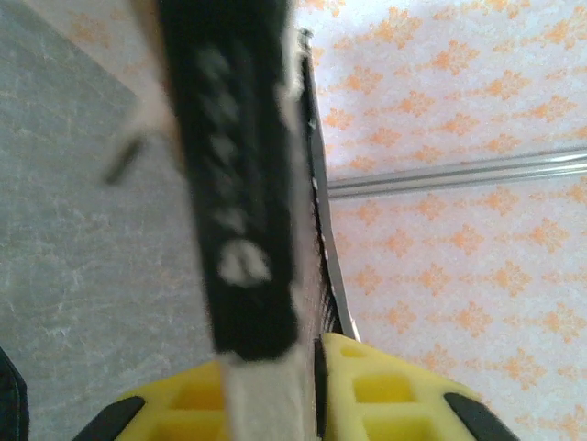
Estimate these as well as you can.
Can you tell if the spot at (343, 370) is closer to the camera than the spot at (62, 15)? Yes.
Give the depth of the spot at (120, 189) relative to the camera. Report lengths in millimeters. 542mm.
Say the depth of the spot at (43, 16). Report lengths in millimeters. 455mm.
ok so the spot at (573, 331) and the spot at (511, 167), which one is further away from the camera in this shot The spot at (511, 167).
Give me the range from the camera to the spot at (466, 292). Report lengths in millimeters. 617mm.
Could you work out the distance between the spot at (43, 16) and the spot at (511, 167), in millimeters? 751mm.
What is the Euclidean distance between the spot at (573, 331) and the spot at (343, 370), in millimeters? 635mm.
